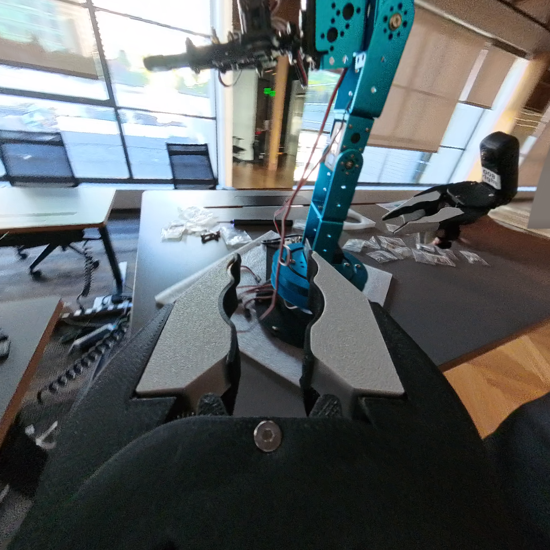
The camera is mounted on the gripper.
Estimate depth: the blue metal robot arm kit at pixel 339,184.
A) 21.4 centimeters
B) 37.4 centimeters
A
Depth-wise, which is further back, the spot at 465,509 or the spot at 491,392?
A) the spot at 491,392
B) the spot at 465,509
A
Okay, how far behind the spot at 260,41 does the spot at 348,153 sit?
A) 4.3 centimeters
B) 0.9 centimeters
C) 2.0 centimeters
A
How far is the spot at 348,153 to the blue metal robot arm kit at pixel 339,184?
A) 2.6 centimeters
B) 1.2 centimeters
A
